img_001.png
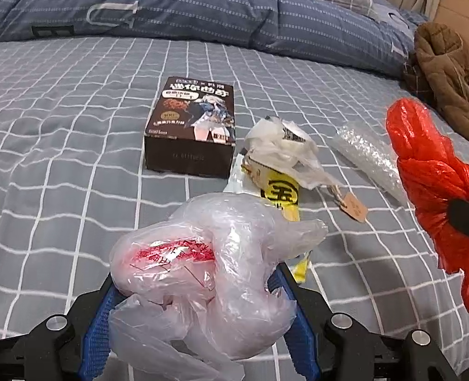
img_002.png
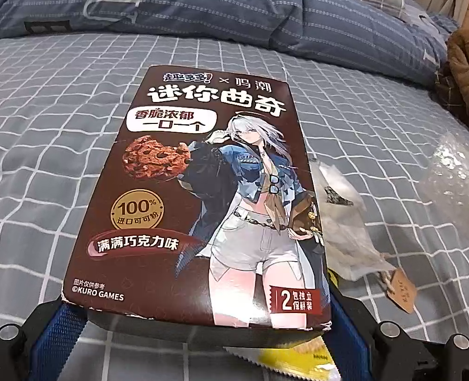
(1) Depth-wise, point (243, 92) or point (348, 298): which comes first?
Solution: point (348, 298)
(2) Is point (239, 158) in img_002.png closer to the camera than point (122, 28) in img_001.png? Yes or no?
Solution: yes
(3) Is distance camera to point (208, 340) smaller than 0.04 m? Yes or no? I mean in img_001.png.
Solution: no
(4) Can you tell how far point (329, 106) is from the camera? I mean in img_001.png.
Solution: roughly 0.541 m
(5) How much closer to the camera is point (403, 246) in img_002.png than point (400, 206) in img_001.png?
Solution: 0.085 m
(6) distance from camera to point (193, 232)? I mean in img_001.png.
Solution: roughly 0.089 m
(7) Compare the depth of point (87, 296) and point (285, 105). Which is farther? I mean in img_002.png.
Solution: point (285, 105)
